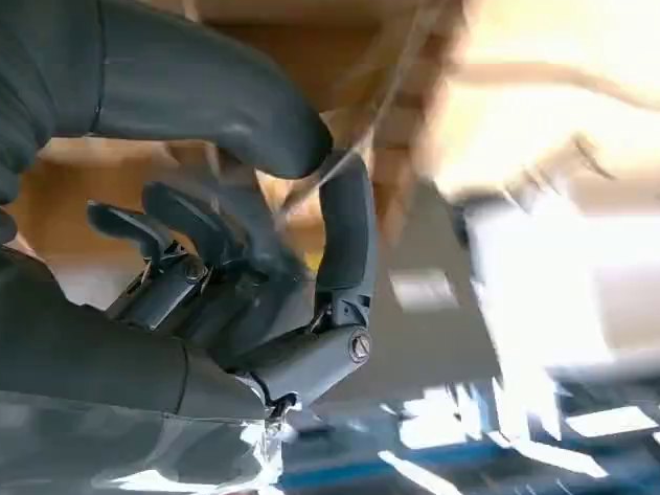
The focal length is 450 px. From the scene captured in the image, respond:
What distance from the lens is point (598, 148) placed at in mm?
549

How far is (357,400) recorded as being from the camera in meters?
0.389

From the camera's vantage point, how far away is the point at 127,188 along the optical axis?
28.7 centimetres

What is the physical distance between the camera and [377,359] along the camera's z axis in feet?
1.350

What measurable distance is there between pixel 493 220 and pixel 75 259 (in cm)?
59.1

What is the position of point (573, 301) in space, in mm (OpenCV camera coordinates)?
(305, 68, 565)

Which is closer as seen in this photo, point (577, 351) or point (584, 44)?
point (584, 44)

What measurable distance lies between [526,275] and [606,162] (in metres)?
0.182

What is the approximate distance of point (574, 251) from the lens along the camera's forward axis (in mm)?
555

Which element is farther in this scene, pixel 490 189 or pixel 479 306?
pixel 490 189

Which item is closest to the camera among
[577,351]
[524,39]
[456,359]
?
[524,39]

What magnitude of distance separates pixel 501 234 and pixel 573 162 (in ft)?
0.478

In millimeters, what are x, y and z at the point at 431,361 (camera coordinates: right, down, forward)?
(95, 107, 423)

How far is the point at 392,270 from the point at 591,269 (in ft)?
0.837

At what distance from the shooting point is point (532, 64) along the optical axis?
35.7cm

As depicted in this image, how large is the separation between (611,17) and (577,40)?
0.085ft

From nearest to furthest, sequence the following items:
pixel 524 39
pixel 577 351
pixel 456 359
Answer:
pixel 524 39
pixel 456 359
pixel 577 351

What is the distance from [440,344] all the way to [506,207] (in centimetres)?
31.8

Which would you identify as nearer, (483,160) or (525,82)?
(525,82)

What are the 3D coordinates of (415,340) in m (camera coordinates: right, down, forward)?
(0.081, 0.089, 0.431)

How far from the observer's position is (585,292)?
0.547 meters

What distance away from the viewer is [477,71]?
35.9cm

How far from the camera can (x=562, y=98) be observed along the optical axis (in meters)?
0.417
